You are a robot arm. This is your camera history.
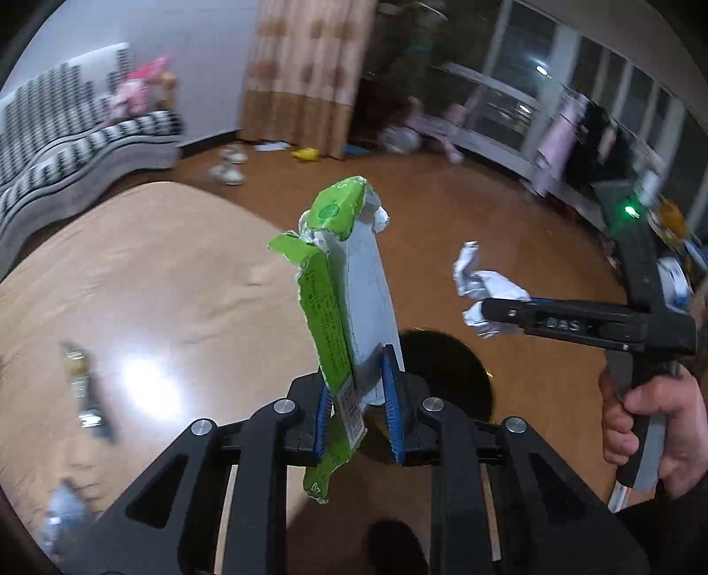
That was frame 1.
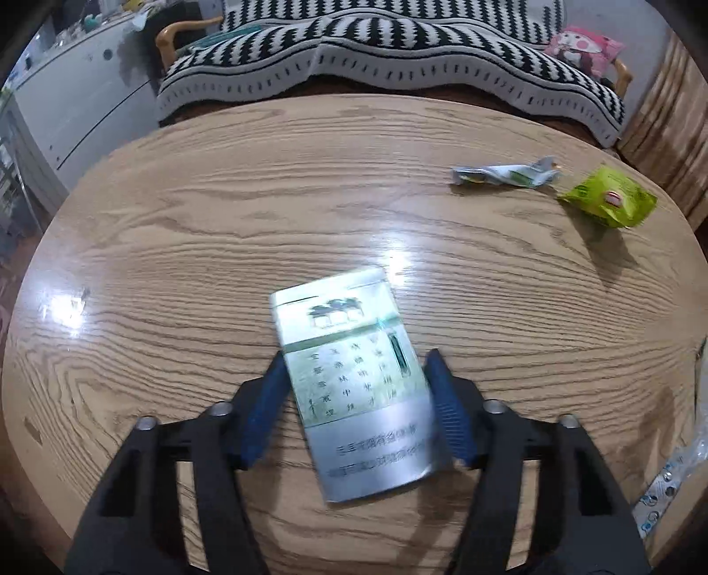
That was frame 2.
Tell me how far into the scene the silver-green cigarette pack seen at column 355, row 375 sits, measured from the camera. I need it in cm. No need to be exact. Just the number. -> 11
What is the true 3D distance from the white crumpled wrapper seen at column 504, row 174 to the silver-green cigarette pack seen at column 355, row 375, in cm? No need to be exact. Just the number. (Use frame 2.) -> 19
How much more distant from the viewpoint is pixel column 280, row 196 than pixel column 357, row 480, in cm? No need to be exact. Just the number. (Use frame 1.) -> 76
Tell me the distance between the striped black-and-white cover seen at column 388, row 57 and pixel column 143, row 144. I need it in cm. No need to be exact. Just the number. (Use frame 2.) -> 61
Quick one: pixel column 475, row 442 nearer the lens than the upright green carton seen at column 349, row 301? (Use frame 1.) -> Yes
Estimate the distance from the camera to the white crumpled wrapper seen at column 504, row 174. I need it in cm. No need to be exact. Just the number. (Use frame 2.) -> 18
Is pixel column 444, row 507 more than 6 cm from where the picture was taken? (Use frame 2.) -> Yes
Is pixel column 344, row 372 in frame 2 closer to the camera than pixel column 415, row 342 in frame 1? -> Yes
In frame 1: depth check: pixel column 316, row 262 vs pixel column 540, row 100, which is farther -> pixel column 540, row 100
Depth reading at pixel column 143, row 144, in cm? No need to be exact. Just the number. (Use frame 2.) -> 27
